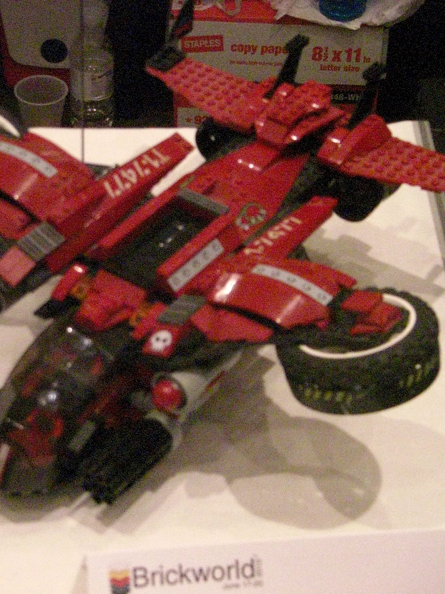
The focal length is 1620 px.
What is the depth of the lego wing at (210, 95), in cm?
101.3
